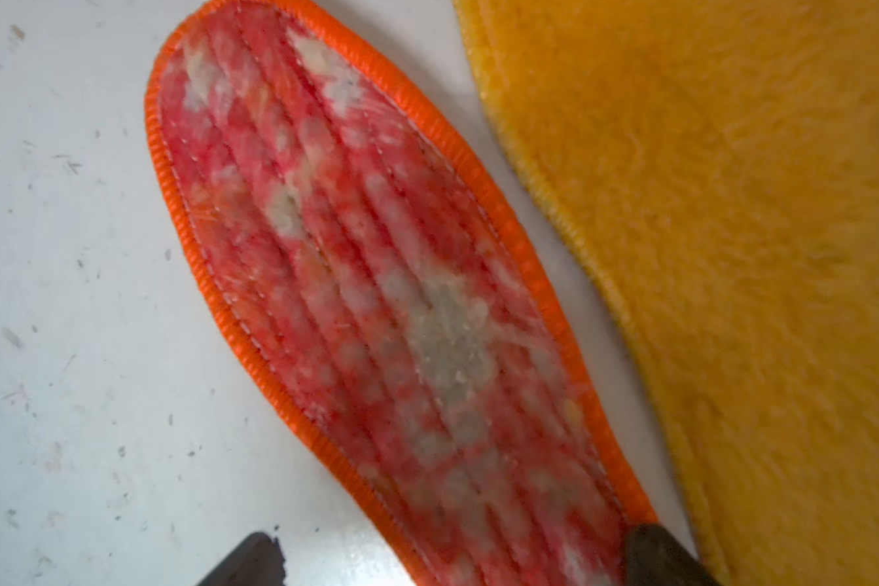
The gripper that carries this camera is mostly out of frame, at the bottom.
Quick one: gripper-relative move to the yellow insole at (760, 263), all three components in centimetres?
6.0 centimetres to the right, 5.7 centimetres up and 1.8 centimetres forward

Gripper vs the outer red insole at (386, 332) in the camera picture: move up or move down to point straight at it?
Up

Estimate the left/right move needed to align the gripper with the outer red insole at (386, 332). (Unit: centimetres)
1.4 centimetres to the left

Would the outer red insole at (386, 332) remain out ahead of the end effector after it moves 6 centimetres forward?
No

